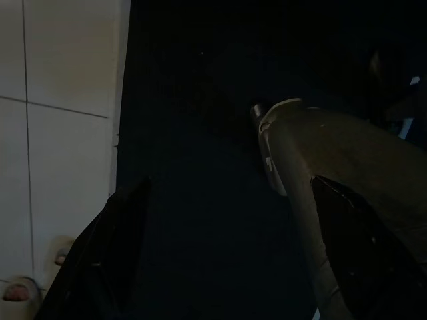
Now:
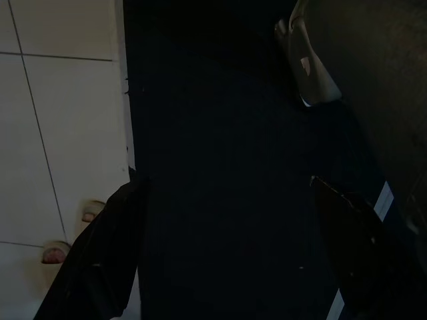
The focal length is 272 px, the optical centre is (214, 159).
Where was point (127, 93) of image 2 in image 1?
[116, 146]
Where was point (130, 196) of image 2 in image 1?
on the gripper
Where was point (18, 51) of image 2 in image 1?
[24, 98]
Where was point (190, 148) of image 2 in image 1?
[167, 202]
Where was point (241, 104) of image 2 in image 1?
[216, 168]
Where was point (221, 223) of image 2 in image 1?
[189, 275]
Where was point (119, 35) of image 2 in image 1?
[116, 97]
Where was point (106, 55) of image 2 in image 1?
[102, 111]
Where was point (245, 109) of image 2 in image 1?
[220, 173]
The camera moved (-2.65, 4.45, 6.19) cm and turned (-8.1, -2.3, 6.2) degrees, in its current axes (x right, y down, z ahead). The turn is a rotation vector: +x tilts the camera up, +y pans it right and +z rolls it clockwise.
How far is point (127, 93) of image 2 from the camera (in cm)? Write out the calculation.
Match in image 1: (116, 146)
Lens distortion: small
With the camera's turn undone = (116, 146) rotated by (8.1, 2.3, -6.2) degrees = (124, 118)
Shift in y = 118 - 93 = 25 px
Pixels from centre = 118 - 159 = -41 px
Depth = (focal length * move down - pixels from centre * move ahead) / shift = (272 * 4.45 - (-41) * 6.19) / 25 = (1210.4 - (-253.79)) / 25 = 1464.19 / 25 = 58.6 cm
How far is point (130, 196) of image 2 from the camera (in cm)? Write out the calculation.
Match in image 1: it moves with the camera, so can't triangulate
Depth: about 8.9 cm
